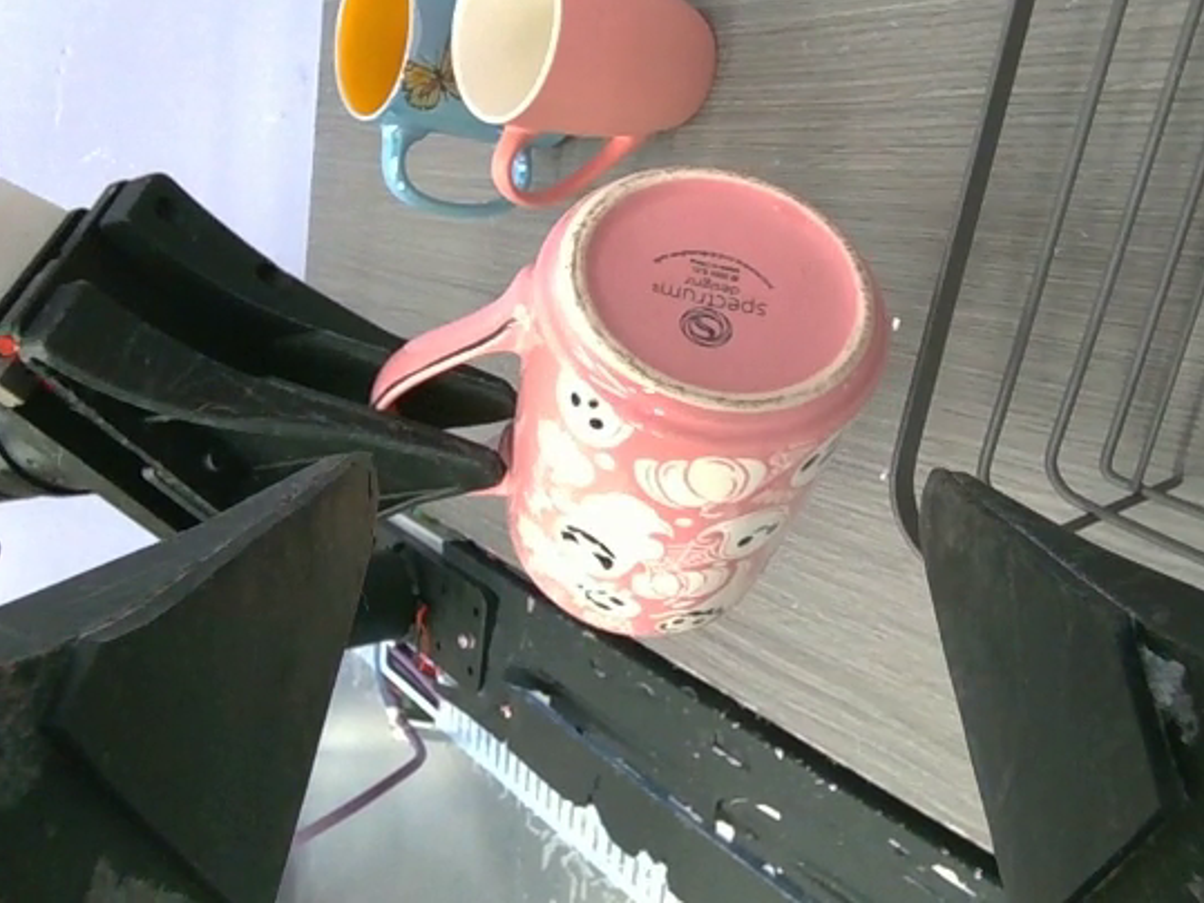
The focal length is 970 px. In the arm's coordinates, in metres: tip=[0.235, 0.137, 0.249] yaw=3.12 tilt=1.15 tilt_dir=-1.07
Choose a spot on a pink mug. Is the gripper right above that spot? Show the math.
Pink mug: at (691, 311)
Going straight down, the gripper lands at: (1196, 440)
Error right in the picture ~ -0.044 m
Error up in the picture ~ 0.032 m
Picture right, in the arm's axes = (cos(yaw), sin(yaw)) = (cos(3.12), sin(3.12)) = (-1.000, 0.022)
Picture up, in the arm's axes = (-sin(yaw), cos(yaw)) = (-0.022, -1.000)
Move = error right * picture right + error up * picture up = -0.044 * (-1.000, 0.022) + 0.032 * (-0.022, -1.000) = (0.043, -0.033) m
Goal = tip + move = (0.235, 0.137) + (0.043, -0.033) = (0.278, 0.104) m
Distance to move = sqrt(0.043**2 + (-0.033)**2) = 0.054 m
Lined up (within 0.02 m)? 0.054 >= 0.02, so no
